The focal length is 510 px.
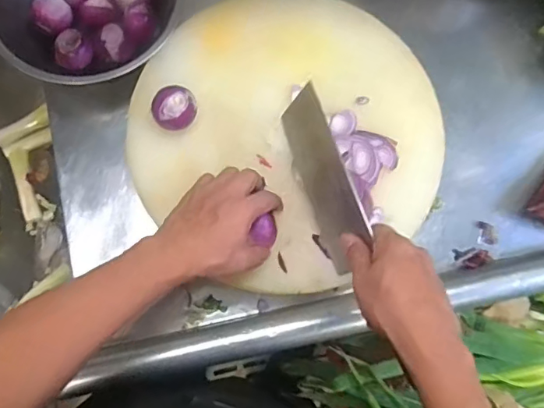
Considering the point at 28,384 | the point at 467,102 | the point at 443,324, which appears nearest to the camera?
the point at 28,384

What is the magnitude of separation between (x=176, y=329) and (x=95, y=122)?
283 mm

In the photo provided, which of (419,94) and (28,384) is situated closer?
(28,384)

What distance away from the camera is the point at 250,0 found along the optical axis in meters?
0.618

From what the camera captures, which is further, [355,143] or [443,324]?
[355,143]

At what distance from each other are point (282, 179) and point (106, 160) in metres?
0.232

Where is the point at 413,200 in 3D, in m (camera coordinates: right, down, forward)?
(0.155, -0.004, 0.591)

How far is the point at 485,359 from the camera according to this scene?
2.559ft

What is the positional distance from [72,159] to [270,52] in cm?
28.6

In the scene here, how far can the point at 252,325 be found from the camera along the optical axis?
612 millimetres

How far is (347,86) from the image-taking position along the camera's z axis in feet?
2.022

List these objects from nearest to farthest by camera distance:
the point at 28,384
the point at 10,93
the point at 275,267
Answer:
the point at 28,384 → the point at 275,267 → the point at 10,93

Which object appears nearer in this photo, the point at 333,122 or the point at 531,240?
the point at 333,122

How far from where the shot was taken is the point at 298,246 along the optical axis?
1.875ft

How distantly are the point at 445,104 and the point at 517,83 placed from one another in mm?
110

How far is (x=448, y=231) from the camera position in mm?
677

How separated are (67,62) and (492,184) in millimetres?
573

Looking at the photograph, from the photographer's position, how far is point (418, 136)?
0.602m

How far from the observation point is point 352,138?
580 millimetres

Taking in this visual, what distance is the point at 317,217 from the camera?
57.0cm

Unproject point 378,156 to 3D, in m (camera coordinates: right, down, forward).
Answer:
(0.117, -0.054, 0.588)

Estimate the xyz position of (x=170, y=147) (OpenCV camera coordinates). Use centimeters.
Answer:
(-11.8, -6.6, 57.7)

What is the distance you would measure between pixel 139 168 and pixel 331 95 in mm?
242
